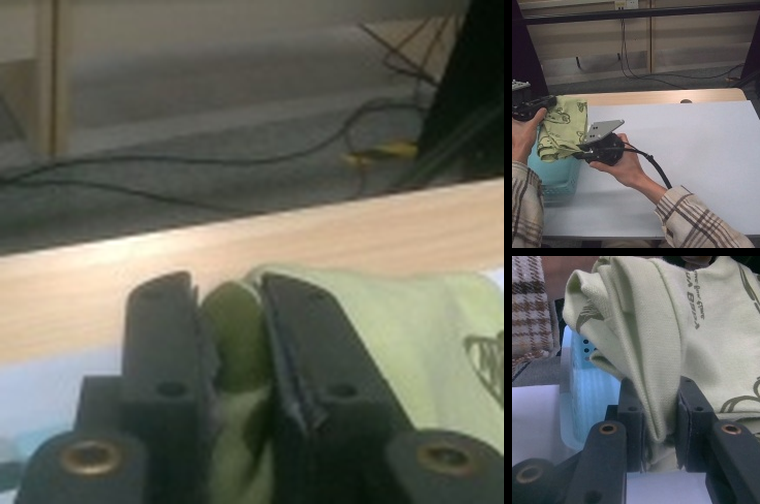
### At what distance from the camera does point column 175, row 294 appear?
4.1 inches

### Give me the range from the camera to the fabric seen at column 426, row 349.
5.8 inches

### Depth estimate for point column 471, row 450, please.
3.0 inches

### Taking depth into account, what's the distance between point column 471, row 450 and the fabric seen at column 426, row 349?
2.9 inches

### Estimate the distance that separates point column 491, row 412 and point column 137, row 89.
71.0 inches

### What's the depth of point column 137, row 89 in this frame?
73.5 inches

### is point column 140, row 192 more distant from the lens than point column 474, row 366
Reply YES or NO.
YES

